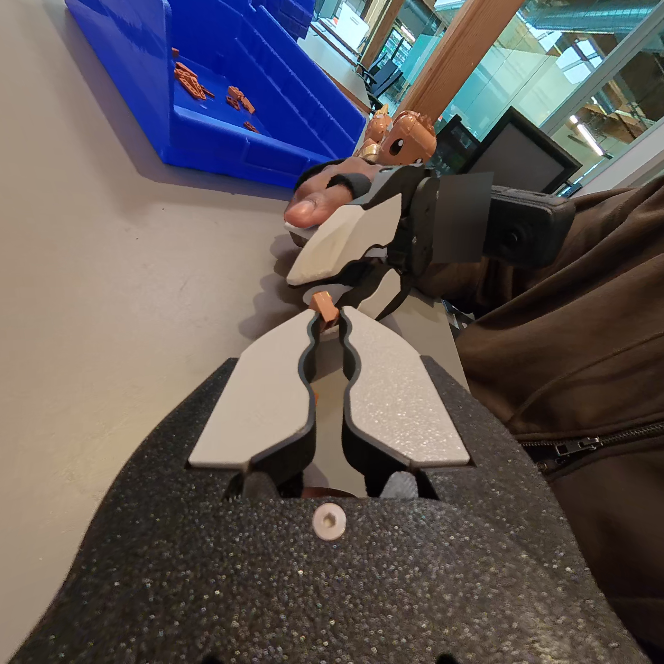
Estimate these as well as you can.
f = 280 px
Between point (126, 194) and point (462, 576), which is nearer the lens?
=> Point (462, 576).
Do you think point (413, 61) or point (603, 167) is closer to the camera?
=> Point (603, 167).
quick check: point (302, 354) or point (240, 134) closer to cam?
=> Point (302, 354).
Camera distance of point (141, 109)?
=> 23.8 cm.
